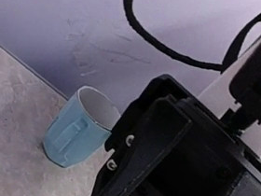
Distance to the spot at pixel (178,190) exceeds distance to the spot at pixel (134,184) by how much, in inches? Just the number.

2.1

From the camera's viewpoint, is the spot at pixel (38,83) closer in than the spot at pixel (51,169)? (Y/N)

N

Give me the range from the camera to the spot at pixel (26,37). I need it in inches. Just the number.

26.8

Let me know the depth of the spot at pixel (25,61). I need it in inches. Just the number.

27.7

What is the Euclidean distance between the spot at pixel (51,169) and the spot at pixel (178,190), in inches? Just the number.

13.0

